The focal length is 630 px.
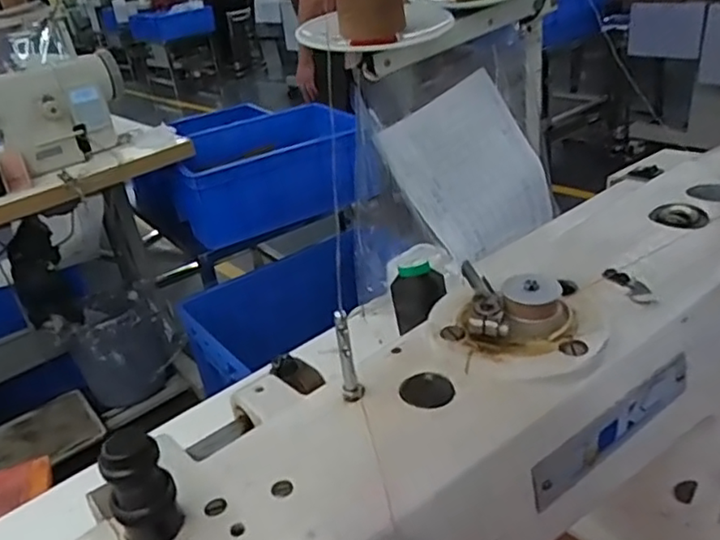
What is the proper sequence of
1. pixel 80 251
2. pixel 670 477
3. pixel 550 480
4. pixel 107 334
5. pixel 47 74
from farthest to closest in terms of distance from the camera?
pixel 80 251
pixel 107 334
pixel 47 74
pixel 670 477
pixel 550 480

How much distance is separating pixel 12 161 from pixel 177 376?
677 mm

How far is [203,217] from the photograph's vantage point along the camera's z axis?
141.4 centimetres

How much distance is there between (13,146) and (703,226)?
1.350m

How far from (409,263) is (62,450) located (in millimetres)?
1218

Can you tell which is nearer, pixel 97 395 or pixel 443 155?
pixel 443 155

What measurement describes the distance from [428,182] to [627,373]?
0.419m

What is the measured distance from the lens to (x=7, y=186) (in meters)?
1.277

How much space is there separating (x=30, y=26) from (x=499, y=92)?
4.435 feet

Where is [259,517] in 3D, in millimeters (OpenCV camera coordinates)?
(-34, 82, 207)

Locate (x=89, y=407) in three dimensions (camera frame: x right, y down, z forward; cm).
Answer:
(-69.7, 35.4, 159.4)

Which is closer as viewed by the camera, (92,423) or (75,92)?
(75,92)

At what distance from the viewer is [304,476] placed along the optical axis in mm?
219

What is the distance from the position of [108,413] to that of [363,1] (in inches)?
55.91

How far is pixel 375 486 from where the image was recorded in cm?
21.0

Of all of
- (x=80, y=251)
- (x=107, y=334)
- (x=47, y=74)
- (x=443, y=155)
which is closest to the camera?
(x=443, y=155)

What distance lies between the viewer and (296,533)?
0.201m

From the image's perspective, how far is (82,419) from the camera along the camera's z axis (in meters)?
1.548

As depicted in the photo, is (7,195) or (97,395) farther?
(97,395)

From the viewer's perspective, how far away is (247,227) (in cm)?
143.1

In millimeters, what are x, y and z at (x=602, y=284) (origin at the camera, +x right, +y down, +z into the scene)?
(116, 7, 302)

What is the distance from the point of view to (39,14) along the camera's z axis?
5.008 feet

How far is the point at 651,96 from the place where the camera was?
101.53 inches
